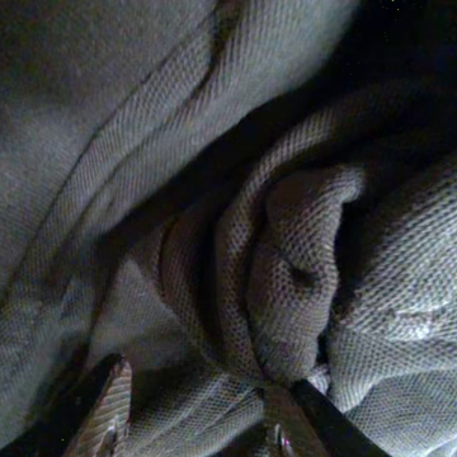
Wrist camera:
To line the gripper up with the dark fabric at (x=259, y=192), it should move 0.013 metres to the right and 0.042 metres up.
In the gripper's forward direction, the gap from the tips to the dark fabric measures 0.007 metres.
